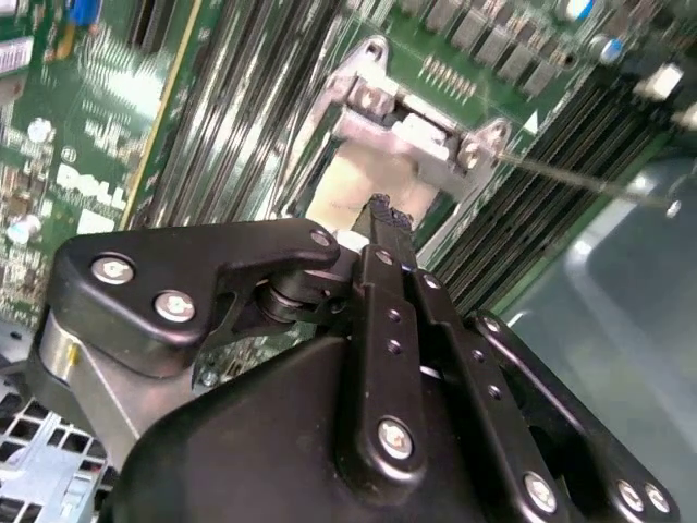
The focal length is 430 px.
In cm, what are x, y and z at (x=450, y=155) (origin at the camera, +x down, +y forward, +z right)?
(-4.0, 16.5, 4.0)

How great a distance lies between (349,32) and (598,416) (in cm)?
15.9

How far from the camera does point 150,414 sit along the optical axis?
6.5 centimetres

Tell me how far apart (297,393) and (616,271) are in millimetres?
157

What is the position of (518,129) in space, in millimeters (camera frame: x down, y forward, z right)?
(-49, 163, 65)

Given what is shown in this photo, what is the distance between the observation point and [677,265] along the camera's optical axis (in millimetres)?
153

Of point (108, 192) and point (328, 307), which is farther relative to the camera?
point (108, 192)

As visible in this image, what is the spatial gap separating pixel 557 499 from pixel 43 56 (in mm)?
165

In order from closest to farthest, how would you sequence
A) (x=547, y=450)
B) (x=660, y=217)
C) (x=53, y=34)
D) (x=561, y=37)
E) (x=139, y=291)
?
(x=139, y=291)
(x=547, y=450)
(x=53, y=34)
(x=561, y=37)
(x=660, y=217)

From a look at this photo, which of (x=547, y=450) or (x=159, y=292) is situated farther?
(x=547, y=450)

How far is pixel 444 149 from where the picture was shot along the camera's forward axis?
0.536ft

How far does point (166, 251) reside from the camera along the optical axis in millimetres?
80

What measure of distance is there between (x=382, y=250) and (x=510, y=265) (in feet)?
0.317

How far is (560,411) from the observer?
0.097 metres

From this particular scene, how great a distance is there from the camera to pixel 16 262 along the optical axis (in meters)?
0.189

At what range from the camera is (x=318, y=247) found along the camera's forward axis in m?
0.109

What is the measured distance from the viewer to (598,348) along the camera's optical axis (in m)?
0.164

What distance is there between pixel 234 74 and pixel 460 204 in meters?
0.100

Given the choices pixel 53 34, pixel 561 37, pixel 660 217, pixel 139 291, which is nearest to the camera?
pixel 139 291

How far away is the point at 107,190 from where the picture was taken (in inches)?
6.75

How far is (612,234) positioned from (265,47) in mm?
158

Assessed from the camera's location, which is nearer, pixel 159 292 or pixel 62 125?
pixel 159 292

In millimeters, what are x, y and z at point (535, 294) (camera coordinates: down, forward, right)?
(17, 202, 88)
